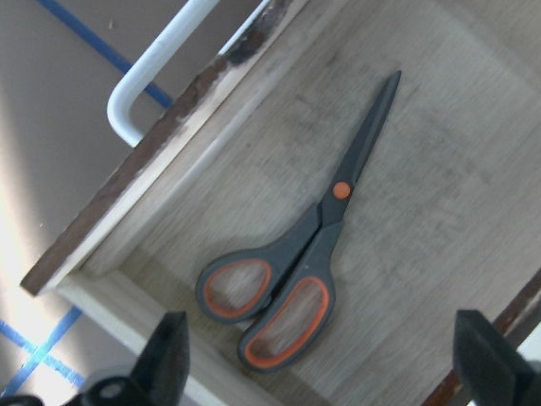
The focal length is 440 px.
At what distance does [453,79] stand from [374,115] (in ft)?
0.174

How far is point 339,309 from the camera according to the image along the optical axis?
0.268 meters

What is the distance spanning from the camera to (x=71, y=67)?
14.22 inches

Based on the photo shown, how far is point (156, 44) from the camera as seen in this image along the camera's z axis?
0.739 ft

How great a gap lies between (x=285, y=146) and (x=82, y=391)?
7.39 inches

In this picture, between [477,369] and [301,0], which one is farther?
[301,0]

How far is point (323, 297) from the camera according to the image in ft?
0.852

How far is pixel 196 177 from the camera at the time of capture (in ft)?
0.835

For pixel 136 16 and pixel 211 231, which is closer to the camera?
pixel 211 231

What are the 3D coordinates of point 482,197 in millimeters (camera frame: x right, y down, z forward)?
(129, -3, 262)

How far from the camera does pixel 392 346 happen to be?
0.268 meters

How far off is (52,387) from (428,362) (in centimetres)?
31.9

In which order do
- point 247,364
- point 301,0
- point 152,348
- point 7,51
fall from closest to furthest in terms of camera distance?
point 152,348 < point 301,0 < point 247,364 < point 7,51

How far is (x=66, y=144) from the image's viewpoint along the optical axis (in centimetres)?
36.8

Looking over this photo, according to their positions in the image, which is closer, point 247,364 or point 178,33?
point 178,33

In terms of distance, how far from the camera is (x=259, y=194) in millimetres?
265

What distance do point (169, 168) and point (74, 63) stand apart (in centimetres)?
19.5

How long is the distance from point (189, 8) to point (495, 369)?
0.677ft

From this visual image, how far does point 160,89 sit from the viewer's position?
0.367 m

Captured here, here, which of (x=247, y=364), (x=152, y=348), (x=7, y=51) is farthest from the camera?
(x=7, y=51)

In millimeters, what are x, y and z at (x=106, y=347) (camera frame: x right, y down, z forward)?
(-143, 126, 390)

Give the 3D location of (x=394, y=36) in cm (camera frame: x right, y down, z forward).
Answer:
(7.4, -9.8, 25.9)

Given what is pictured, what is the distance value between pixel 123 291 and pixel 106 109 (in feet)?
0.584
